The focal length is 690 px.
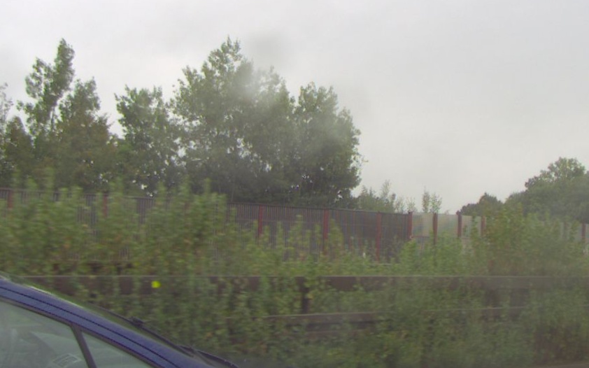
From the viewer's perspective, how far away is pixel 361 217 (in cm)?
3811

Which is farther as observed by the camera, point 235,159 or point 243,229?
point 235,159

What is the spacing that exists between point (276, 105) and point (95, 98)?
857 cm

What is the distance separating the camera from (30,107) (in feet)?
103

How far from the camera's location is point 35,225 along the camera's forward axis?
642cm

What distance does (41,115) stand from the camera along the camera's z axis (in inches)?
1302

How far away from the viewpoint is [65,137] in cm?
3030

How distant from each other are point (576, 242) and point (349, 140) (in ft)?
90.8

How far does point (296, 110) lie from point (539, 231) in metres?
27.4

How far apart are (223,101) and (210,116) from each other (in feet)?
3.26

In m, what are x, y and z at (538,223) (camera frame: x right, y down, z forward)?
(3.57, 0.58, 10.54)

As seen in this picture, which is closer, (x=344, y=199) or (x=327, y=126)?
(x=327, y=126)

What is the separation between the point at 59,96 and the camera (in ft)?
104

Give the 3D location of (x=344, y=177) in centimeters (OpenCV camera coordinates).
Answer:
(275, -33, 4002)

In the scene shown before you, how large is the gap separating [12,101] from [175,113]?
30.0ft

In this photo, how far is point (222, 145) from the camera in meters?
31.8

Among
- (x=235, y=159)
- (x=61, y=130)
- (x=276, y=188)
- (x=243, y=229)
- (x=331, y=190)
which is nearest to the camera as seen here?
(x=243, y=229)

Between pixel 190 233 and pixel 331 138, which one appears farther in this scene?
pixel 331 138

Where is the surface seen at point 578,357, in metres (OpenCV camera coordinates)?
(3.85, 2.29, 9.59)

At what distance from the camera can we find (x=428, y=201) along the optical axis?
44.3 meters

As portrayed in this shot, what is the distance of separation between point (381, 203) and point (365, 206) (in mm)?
4303

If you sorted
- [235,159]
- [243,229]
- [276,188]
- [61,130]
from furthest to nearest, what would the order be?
[276,188] > [235,159] > [61,130] > [243,229]

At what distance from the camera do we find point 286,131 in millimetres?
35115
